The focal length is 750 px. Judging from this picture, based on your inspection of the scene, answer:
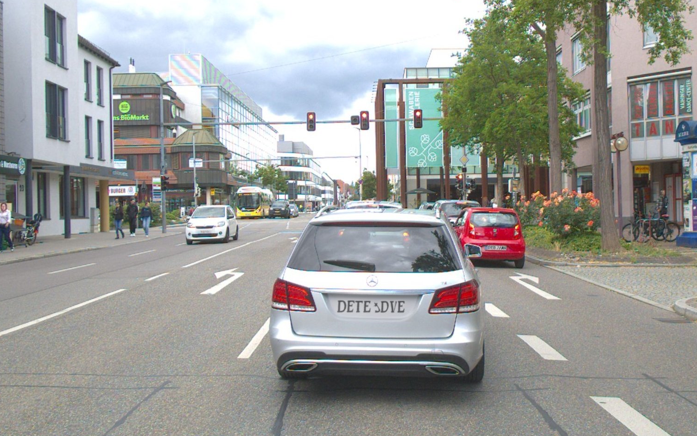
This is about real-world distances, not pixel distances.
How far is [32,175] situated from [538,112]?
70.1ft

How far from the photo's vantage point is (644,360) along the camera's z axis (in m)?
7.43

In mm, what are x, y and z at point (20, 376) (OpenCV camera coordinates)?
(-2886, 1327, 6742)

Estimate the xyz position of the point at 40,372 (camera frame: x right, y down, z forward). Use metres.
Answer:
(-2.80, 1.33, 6.95)

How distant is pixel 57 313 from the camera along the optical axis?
413 inches

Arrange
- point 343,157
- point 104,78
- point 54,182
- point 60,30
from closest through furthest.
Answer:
point 60,30
point 54,182
point 104,78
point 343,157

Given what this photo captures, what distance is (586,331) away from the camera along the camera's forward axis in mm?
9052

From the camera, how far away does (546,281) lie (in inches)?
597

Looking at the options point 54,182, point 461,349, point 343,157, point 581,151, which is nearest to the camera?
point 461,349

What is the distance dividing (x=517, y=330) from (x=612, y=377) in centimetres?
260

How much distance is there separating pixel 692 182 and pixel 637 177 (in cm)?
1873

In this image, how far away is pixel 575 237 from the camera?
2241cm

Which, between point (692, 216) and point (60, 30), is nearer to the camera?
point (692, 216)

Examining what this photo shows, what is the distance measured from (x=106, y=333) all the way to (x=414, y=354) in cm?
480

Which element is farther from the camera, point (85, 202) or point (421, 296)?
point (85, 202)

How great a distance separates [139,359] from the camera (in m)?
7.53

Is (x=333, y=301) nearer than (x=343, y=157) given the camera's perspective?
Yes

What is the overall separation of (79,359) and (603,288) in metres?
10.0

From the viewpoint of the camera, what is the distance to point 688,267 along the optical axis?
17.7 meters

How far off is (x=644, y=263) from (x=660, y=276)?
7.43 ft

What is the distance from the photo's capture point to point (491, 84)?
33330mm

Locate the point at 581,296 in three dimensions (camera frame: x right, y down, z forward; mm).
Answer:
(4048, 1300, 12871)

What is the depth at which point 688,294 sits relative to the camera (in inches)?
501
